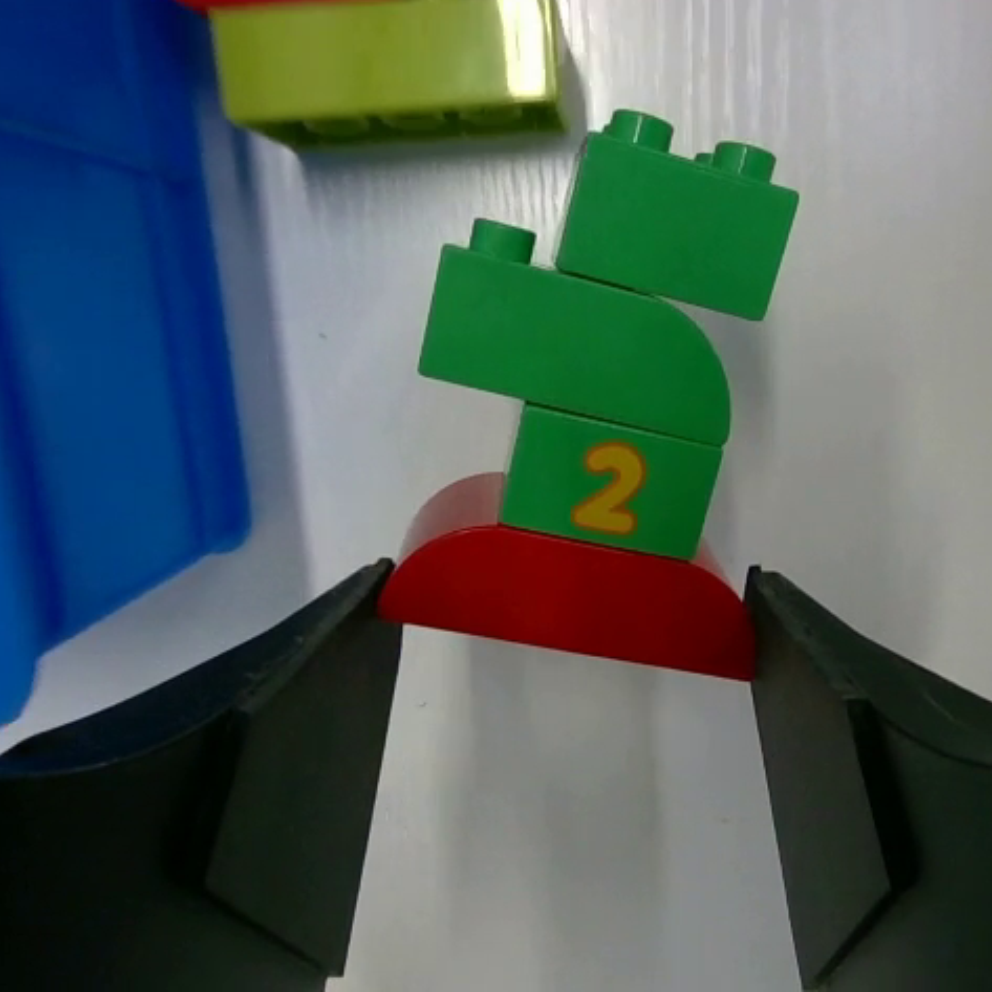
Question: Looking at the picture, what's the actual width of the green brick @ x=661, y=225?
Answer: Maybe 1.9 cm.

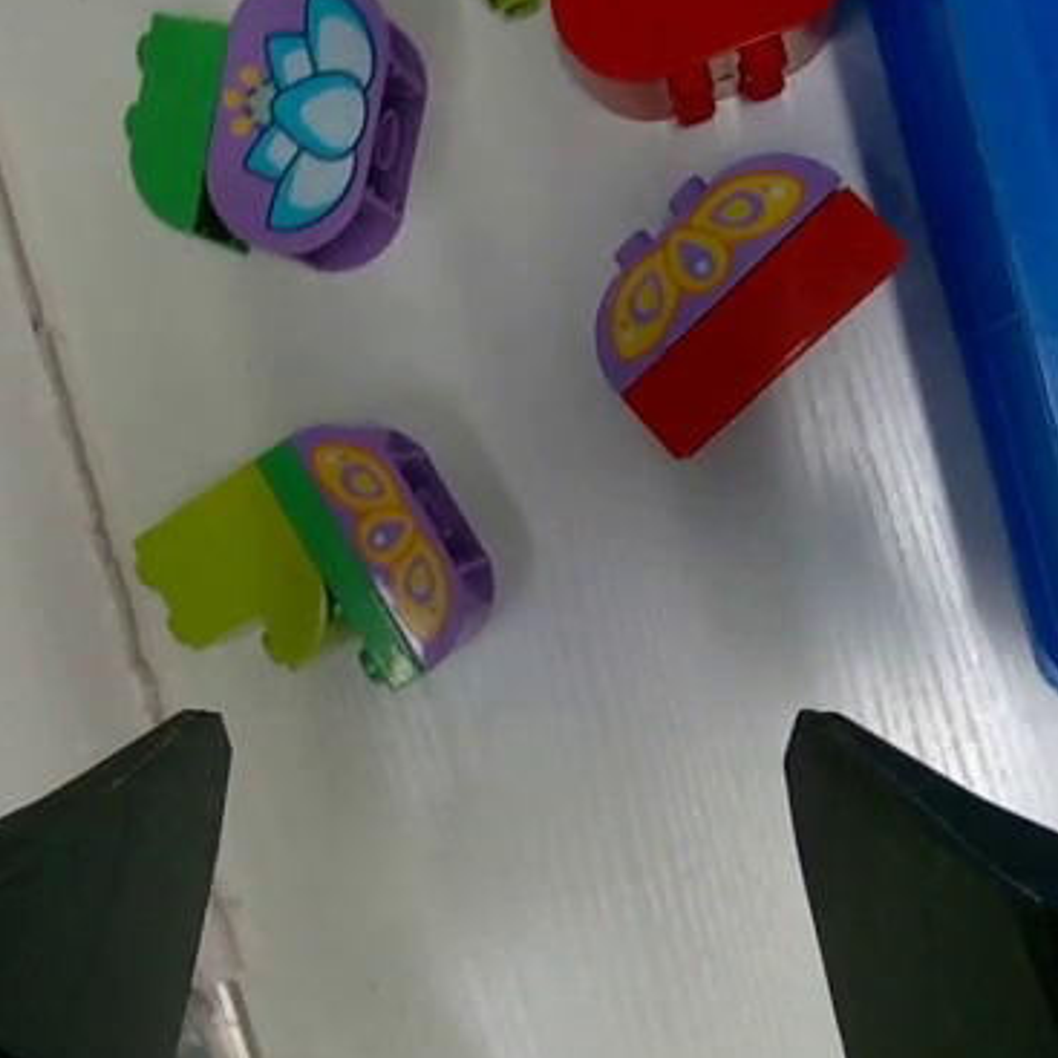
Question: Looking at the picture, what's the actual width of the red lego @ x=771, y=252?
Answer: Maybe 3.9 cm.

